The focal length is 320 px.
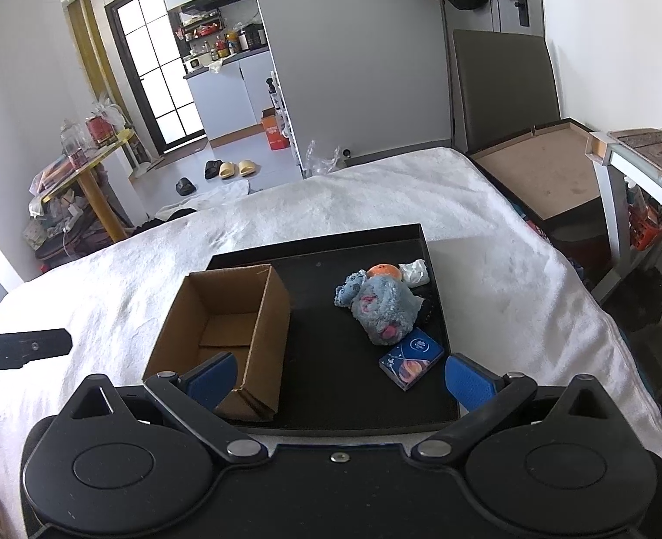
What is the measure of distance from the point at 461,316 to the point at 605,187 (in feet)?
1.071

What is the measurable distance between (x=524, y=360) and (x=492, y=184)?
0.431 meters

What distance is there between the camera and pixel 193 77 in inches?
84.99

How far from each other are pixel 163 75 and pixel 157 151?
0.812 metres

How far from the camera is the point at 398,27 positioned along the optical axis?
1.260 metres

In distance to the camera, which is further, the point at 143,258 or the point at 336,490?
the point at 143,258

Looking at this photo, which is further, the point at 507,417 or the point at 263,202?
the point at 263,202

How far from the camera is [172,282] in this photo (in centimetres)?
64.6

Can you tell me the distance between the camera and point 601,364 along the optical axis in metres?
0.302

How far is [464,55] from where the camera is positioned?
68.5 cm

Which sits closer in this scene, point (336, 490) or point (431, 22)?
point (336, 490)

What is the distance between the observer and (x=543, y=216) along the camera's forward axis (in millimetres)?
543

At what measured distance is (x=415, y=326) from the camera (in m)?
0.423

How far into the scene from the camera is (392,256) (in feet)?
1.781

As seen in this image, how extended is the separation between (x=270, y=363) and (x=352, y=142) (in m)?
1.525

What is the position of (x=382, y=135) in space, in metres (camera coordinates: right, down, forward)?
(0.282, -0.742, 1.664)

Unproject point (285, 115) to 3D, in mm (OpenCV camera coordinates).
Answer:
(-278, -915, 1768)

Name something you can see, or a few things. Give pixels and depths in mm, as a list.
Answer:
- white wad (415, 272): 467 mm
- small blue packet (411, 357): 379 mm
- grey-blue plush toy (385, 312): 388 mm
- smaller blue plush (347, 291): 479 mm
